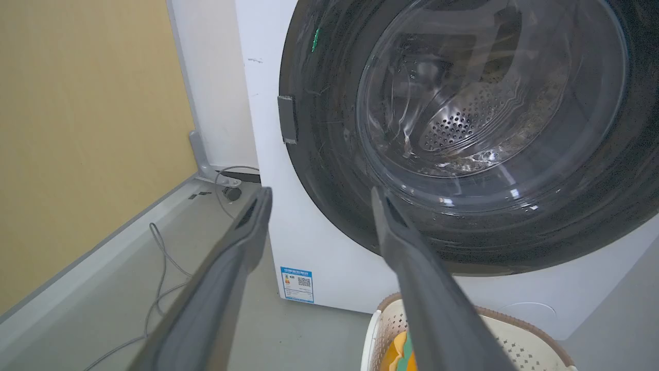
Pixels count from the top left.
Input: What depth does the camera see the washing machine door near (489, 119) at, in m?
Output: 0.361
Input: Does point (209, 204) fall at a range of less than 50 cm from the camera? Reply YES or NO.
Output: NO
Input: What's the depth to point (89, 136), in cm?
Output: 64.1
